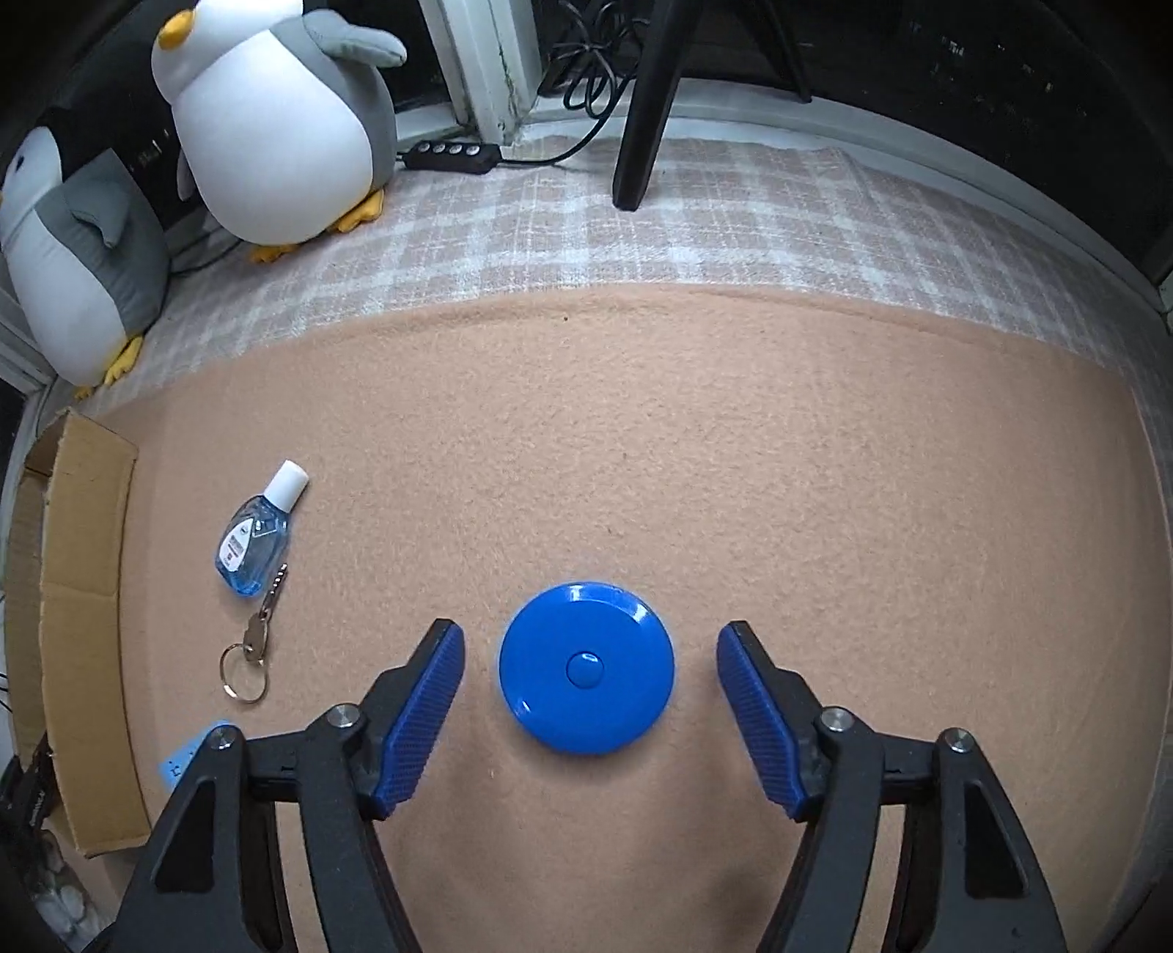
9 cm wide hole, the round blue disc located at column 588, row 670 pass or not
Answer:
yes
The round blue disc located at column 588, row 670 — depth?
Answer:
11.9 cm
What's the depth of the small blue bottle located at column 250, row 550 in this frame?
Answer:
13.6 cm
